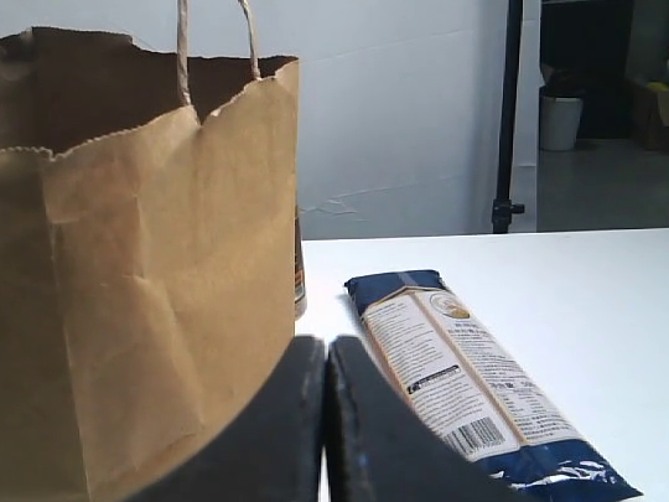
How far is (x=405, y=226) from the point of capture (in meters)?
0.995

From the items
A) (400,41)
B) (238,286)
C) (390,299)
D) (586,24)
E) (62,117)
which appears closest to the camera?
(238,286)

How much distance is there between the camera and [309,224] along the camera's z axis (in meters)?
0.991

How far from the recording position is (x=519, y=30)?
0.845m

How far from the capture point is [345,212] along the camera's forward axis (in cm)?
98.2

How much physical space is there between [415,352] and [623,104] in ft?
9.368

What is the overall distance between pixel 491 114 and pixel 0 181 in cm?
84.2

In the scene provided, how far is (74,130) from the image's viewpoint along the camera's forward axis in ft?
1.233

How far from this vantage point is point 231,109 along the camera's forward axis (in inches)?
9.22

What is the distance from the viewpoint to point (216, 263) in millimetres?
246

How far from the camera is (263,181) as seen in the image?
0.903 ft

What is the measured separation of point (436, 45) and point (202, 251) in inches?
28.85

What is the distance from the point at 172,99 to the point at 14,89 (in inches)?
3.85

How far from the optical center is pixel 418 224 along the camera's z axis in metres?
0.994

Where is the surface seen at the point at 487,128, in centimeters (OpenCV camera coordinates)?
(23.0, -18.5, 92.7)

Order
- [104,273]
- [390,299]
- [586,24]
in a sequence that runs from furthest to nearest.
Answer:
[586,24] > [390,299] > [104,273]

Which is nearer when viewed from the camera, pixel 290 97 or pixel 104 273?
pixel 104 273

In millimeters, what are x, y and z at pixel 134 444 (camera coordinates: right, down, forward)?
(-71, 69, 218)

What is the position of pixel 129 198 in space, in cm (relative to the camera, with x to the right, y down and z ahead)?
(-6.3, -1.6, 18.5)

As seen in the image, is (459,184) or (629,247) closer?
(629,247)

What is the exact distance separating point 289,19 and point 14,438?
768 millimetres

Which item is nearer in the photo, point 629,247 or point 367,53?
point 629,247

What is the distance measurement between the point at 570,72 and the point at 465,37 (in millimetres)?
2234
